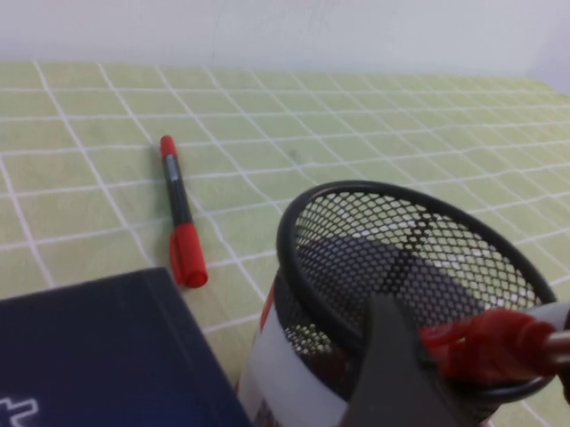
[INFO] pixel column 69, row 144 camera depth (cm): 34
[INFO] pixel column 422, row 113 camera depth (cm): 55
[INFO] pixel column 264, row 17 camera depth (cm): 50
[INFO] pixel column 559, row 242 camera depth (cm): 42
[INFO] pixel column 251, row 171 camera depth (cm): 37
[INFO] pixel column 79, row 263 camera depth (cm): 27
